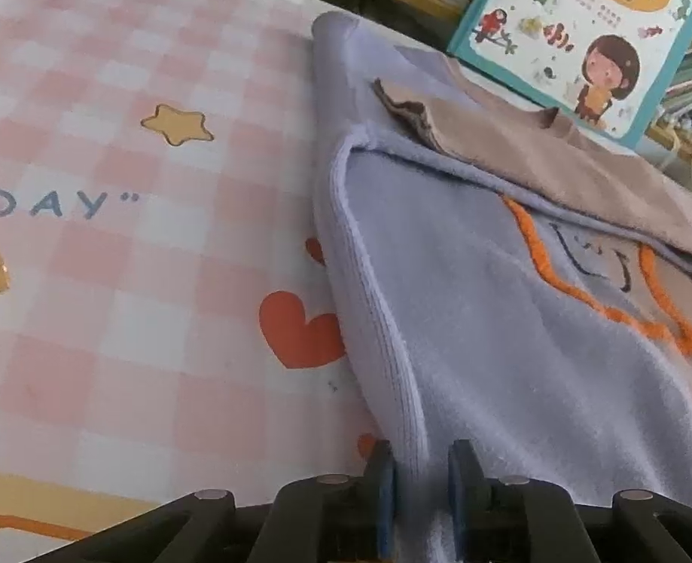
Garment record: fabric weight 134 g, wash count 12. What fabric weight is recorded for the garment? 134 g
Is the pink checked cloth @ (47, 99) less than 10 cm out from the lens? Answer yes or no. No.
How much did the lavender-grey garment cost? The photo doesn't show what the garment cost, so I can't tell.
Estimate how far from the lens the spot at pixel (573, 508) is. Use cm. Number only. 8.2
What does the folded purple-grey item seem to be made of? It seems to be made of soft, fuzzy fabric.
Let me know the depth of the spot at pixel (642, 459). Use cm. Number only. 18.1
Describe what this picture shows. A gripper is at the edge of a folded lavender-grey garment with orange trim, lying on a pink and white checked surface printed with hearts and a star, with a picture of a cartoon child behind it.
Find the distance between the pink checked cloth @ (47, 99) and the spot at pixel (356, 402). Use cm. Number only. 19.5
